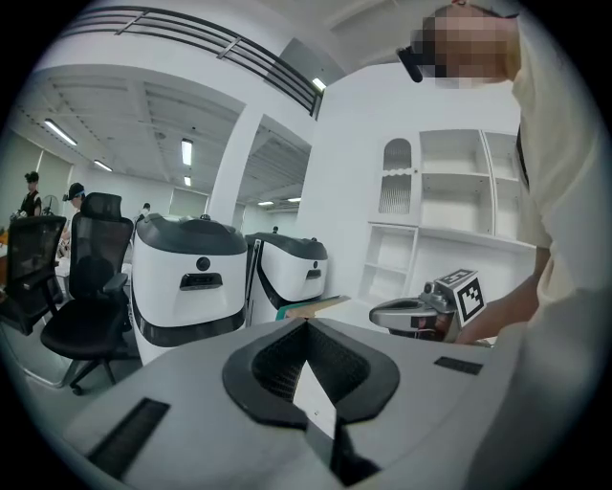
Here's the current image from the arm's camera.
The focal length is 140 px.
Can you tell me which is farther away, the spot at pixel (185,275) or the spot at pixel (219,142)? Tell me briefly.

That would be the spot at pixel (219,142).

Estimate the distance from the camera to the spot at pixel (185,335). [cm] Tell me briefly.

It's about 43 cm away.

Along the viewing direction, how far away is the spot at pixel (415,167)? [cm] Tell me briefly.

66 cm, roughly.

